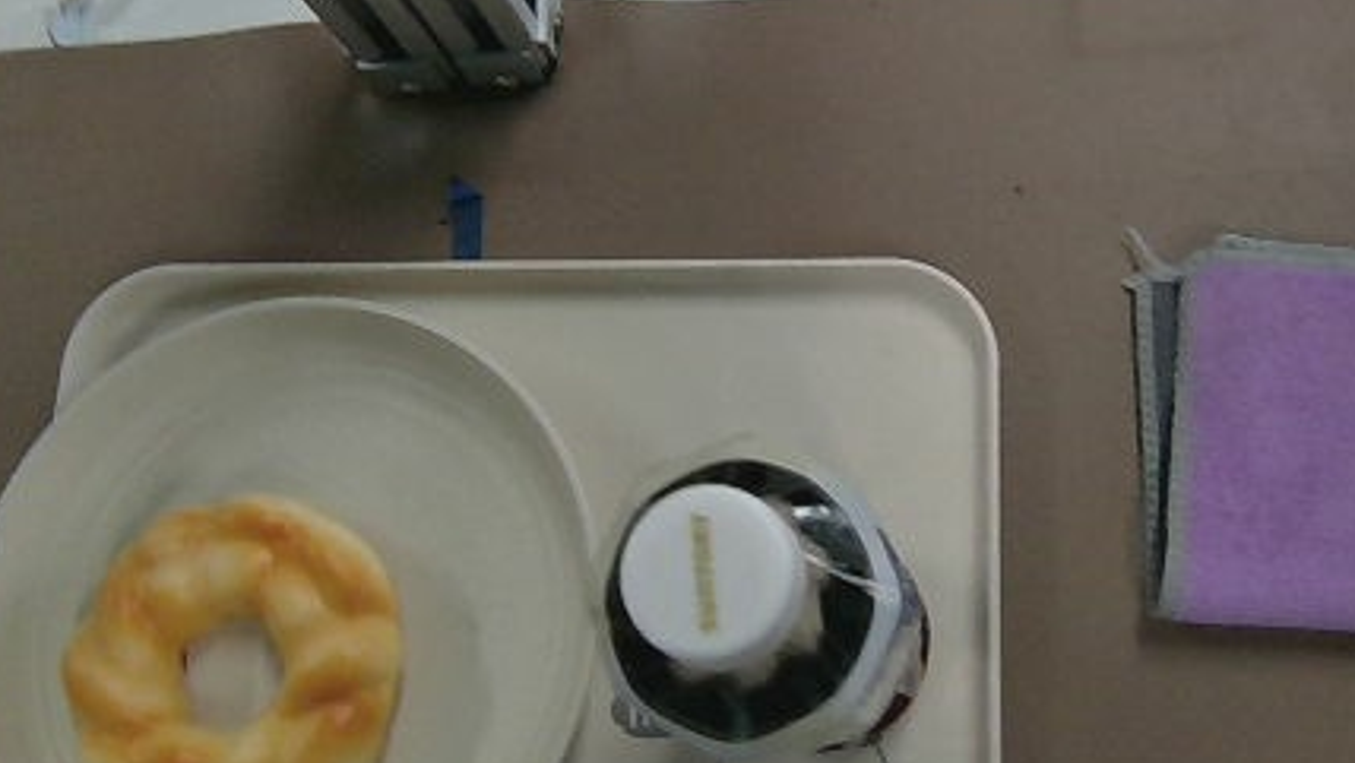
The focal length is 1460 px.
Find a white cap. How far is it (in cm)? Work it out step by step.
Position in the image: (713, 580)
Edges: (635, 531), (792, 625)
Span in pixels = sqrt((792 - 635)^2 + (625 - 531)^2) = 183 px
Real span: about 3.1 cm
Depth = focal length * real span / span in pixels = 1460 * 3.1 / 183 = 24.7 cm
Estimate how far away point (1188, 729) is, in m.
0.432
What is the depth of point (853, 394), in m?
0.466
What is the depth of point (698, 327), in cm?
47.7
